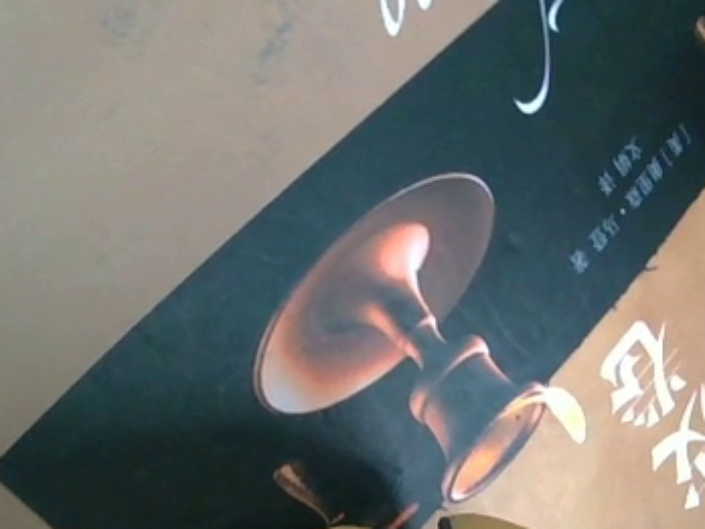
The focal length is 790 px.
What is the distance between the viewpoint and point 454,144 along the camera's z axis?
0.098 m

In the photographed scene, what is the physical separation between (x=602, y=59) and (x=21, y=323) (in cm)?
8.4

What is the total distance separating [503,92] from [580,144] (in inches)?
0.59

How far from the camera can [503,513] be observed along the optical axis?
101 mm

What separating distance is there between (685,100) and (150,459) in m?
0.097

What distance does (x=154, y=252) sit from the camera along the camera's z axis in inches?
3.20

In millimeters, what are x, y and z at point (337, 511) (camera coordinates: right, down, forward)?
(-2, 28, 91)

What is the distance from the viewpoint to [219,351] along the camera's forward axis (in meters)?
0.084

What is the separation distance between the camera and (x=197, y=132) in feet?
0.274

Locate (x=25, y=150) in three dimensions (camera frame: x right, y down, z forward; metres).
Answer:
(-0.031, -0.011, 0.077)

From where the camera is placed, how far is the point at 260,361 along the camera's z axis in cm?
8.6

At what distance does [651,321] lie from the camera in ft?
0.383

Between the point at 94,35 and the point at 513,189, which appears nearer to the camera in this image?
the point at 94,35

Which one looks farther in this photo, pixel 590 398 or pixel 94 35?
pixel 590 398

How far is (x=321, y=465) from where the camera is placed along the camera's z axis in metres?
0.090

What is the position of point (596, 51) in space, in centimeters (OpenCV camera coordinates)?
(3.5, -3.1, 11.2)

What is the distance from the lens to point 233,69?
8.6cm

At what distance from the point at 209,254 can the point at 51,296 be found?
0.016 m

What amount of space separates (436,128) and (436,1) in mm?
17

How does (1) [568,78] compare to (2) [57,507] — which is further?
(1) [568,78]
